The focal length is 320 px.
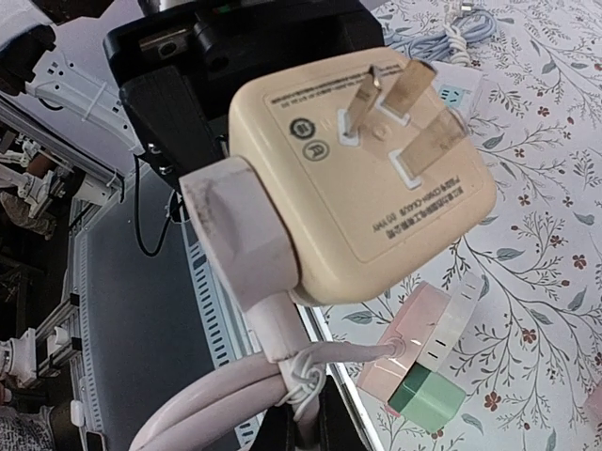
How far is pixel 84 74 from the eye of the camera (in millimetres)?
317

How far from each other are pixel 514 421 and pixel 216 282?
40.9 centimetres

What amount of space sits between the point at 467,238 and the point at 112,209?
727 mm

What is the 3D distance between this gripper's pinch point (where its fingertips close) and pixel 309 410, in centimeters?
2.4

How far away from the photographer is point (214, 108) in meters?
0.11

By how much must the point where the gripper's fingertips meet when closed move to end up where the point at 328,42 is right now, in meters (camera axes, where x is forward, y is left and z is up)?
(0.018, -0.009, 0.123)

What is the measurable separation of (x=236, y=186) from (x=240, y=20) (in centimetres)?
7.0

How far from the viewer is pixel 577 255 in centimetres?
24.9

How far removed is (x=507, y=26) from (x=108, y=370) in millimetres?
932

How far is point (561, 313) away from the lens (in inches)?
9.42

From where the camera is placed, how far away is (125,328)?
1.657ft

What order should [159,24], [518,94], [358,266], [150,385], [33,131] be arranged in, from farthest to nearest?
[33,131] > [150,385] > [518,94] > [159,24] > [358,266]

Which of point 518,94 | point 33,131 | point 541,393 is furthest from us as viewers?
point 33,131

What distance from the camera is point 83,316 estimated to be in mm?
590

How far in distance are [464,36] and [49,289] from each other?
3327mm

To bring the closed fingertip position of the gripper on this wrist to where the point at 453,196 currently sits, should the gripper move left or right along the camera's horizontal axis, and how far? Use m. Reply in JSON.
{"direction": "right", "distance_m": 0.035}

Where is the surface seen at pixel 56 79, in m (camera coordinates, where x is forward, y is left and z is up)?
(0.287, 0.302, 0.179)

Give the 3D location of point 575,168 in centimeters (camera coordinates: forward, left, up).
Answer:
(27.6, -31.8, 6.5)

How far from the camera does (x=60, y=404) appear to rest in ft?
1.81

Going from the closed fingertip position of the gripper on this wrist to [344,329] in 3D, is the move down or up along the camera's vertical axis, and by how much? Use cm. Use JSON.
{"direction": "down", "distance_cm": 6.3}

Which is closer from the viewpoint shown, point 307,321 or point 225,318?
point 307,321

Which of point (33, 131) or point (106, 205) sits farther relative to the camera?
point (106, 205)

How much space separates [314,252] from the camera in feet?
0.21

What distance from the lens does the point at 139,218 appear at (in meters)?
0.60

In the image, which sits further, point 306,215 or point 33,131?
point 33,131

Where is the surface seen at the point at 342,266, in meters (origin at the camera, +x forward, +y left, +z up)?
(0.063, -0.008, -0.008)

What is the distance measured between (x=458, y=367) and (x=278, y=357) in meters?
0.28
